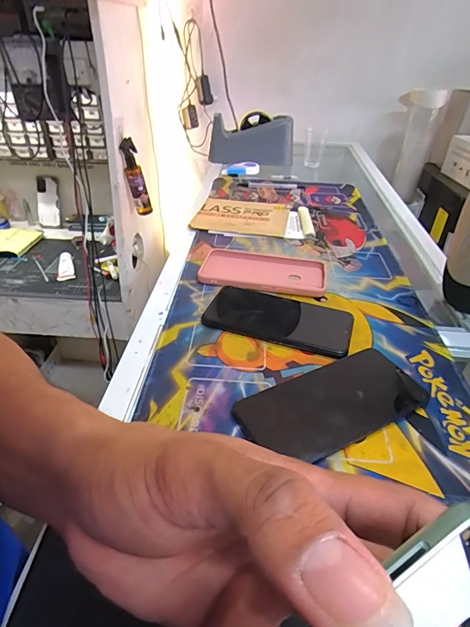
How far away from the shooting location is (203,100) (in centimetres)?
102.2

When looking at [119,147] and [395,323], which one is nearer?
[395,323]

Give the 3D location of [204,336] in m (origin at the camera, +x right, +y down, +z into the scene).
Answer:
(-0.032, 0.024, 0.399)

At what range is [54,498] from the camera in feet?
0.53

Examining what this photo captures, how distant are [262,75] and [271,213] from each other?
2.002 feet

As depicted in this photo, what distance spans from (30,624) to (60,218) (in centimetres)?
121.7

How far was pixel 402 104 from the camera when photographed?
0.97 metres

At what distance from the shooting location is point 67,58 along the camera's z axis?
71.2 cm

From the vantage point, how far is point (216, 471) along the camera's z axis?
106 mm

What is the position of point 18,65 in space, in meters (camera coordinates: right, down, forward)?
(-0.417, -0.478, 0.730)

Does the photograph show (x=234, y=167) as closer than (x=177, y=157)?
Yes

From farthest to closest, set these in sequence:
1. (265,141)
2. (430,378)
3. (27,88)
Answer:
(265,141), (27,88), (430,378)

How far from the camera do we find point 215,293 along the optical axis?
46.4 centimetres

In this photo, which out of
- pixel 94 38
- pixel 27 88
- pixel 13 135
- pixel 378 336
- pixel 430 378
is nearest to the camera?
pixel 430 378

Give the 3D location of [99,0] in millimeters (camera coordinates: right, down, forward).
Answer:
(-224, -515, 623)

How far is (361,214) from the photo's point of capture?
661 millimetres

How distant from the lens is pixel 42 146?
1024 mm

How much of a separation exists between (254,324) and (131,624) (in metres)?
0.27

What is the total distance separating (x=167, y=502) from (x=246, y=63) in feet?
3.98

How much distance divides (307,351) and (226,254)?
0.681ft

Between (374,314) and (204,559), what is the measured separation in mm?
348

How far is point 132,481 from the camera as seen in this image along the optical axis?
0.12 metres

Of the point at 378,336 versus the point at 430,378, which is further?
the point at 378,336
